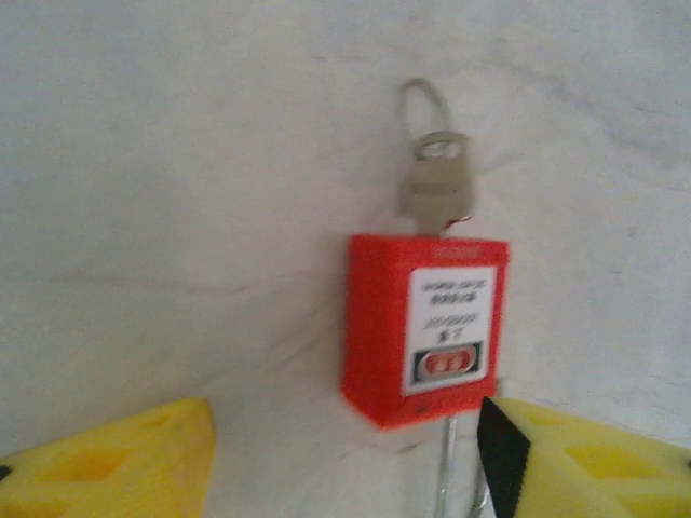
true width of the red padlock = 41 mm
